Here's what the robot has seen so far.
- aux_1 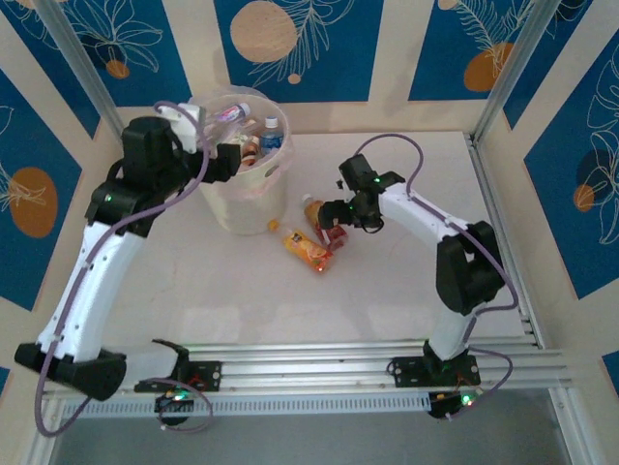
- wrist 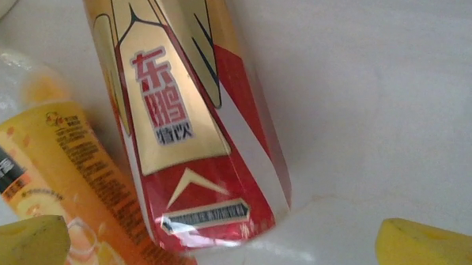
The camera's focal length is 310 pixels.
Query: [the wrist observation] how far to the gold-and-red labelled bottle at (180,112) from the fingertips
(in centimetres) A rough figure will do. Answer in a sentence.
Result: The fingertips are 5 centimeters from the gold-and-red labelled bottle at (180,112).
